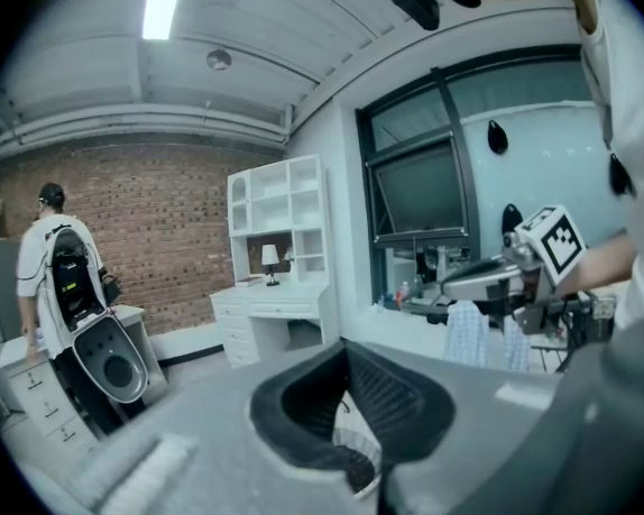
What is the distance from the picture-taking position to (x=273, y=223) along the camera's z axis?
1724mm

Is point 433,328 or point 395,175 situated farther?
point 395,175

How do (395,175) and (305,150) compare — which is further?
(305,150)

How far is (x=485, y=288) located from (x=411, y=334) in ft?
3.817

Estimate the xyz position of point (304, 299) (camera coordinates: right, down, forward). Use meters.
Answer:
(-0.118, 0.278, 1.119)

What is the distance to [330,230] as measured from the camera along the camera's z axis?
1.584 metres

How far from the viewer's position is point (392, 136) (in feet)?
4.665

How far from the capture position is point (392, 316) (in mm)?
1392

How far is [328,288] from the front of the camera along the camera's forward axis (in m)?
1.379

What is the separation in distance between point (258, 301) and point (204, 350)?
3.656 ft

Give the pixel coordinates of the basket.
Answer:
(355,447)

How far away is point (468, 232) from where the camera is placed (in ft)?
3.054

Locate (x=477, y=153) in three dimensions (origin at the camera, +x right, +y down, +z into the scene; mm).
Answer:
(1129, -789, 831)

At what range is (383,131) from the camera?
4.867 ft

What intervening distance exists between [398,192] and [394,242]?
536 millimetres

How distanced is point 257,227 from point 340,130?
1.227 m

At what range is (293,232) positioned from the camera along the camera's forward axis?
1.467 m
